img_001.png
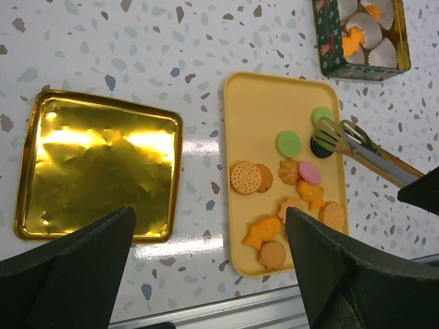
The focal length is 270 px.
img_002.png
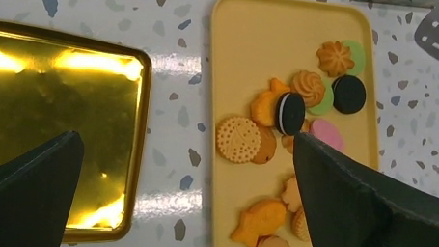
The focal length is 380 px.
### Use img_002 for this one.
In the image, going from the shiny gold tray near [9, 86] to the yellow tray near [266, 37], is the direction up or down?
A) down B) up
B

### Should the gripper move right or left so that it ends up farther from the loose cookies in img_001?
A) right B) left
B

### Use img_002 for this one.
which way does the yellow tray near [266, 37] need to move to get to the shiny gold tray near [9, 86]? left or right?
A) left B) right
A

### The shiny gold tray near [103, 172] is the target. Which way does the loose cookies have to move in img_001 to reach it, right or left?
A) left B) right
A

